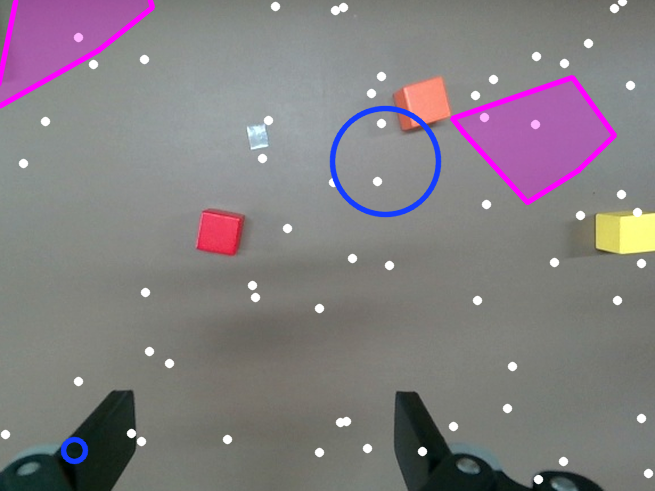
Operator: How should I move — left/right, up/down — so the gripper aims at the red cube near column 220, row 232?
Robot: Left 8.1 centimeters, up 3.1 centimeters
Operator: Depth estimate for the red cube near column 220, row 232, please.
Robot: 54.3 centimeters
